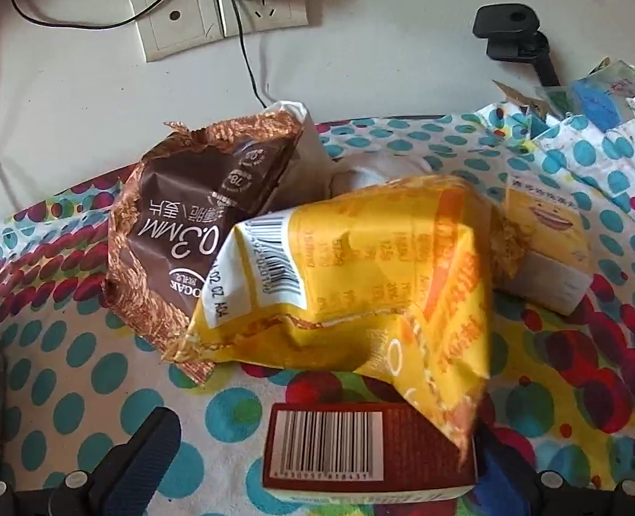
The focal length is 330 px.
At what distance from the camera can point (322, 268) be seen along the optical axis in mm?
89

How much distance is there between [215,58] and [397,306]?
327 millimetres

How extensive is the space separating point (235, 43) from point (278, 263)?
305 mm

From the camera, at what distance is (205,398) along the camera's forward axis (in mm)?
126

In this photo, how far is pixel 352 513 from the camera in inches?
3.40

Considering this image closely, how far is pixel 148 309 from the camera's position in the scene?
158mm

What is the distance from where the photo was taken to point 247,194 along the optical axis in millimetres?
132

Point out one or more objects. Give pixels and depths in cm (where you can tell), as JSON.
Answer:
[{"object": "brown snack bag", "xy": [191, 231], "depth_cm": 13.7}, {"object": "wall socket", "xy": [269, 16]}, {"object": "small brown box", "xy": [366, 452], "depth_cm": 7.9}, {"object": "yellow snack bag", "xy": [361, 285], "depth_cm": 9.0}, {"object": "yellow carton", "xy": [550, 243], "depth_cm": 13.1}, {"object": "spotted cloth", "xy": [68, 360], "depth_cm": 14.6}]

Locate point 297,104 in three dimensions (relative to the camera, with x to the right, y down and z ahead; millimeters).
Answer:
(-11, -92, 181)

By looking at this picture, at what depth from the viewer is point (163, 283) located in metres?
0.14

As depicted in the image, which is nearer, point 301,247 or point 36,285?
point 301,247

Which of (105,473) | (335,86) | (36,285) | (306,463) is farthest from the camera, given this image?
(335,86)

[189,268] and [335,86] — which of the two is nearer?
[189,268]

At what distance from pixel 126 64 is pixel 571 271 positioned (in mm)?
411

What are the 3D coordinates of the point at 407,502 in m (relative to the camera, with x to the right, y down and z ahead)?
(0.030, 0.077, 0.082)

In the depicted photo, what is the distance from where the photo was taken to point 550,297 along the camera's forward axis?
133mm

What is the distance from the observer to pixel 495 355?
125 mm

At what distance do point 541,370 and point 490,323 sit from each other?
0.09 m
